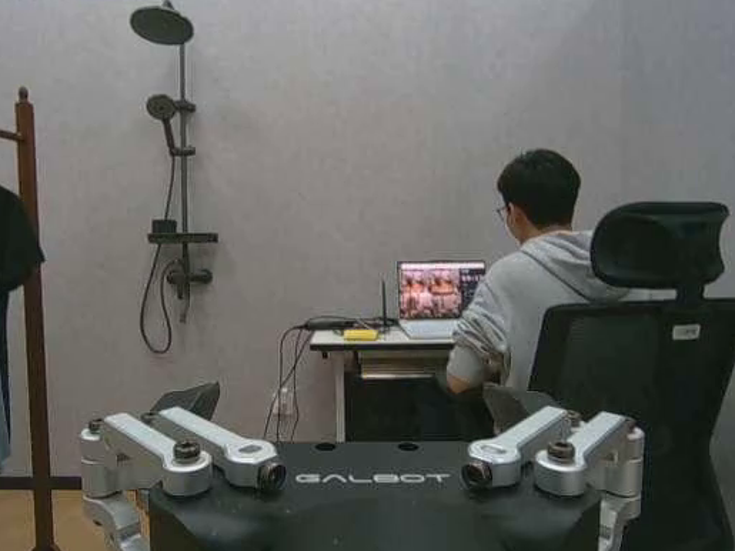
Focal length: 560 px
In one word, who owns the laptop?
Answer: Unknown
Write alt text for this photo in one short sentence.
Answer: View over a robot gripper of a person using a laptop at a desk, near a wall-mounted shower.
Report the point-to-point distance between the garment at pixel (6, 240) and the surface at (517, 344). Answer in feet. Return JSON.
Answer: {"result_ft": 3.9}
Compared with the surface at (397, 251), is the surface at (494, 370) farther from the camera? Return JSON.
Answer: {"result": false}
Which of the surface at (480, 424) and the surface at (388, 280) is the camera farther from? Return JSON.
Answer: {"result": "surface at (388, 280)"}
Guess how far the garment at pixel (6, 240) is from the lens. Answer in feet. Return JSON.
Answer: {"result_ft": 4.0}
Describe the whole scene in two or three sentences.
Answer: A person in a grey hoodie sits at a small desk with an open laptop, facing away from the camera. A dark shower set is mounted on the plain wall to the left, and clothes hang from a wooden stand at the left edge. In the foreground are silver mechanical linkages and a black surface with the word GALBOT on it.
